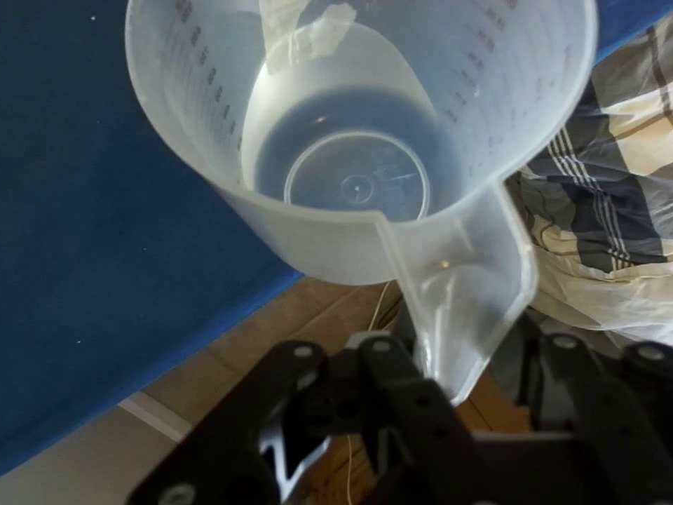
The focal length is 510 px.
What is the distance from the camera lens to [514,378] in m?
0.148

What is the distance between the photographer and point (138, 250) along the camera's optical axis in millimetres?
350

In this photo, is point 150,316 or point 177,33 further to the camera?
point 150,316

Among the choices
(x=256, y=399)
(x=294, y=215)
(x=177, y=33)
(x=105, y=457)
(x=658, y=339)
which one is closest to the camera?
(x=256, y=399)

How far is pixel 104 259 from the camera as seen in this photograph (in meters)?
0.347

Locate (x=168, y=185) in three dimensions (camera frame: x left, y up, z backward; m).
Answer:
(0.108, 0.043, -0.337)

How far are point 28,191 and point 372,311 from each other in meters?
1.404

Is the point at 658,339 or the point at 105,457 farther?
the point at 105,457

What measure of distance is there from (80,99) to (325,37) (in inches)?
6.16

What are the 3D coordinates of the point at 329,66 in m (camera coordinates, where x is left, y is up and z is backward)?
(0.003, 0.087, -0.240)

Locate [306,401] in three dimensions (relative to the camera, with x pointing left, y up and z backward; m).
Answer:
(0.007, -0.033, -0.113)

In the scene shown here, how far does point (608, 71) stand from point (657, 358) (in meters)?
0.735

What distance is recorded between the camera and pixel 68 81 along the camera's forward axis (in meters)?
0.296

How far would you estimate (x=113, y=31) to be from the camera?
29.1 cm

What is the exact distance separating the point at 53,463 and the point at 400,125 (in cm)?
125.5

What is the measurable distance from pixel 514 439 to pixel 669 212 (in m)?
0.924

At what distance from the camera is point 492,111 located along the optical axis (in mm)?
203

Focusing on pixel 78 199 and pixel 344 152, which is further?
pixel 78 199

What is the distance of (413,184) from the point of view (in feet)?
0.824

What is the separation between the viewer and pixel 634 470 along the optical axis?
0.078 m

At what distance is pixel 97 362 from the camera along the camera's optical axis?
0.377m

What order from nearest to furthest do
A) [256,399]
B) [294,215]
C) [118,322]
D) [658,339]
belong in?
[256,399] → [294,215] → [118,322] → [658,339]

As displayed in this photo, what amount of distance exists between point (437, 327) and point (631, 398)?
54mm
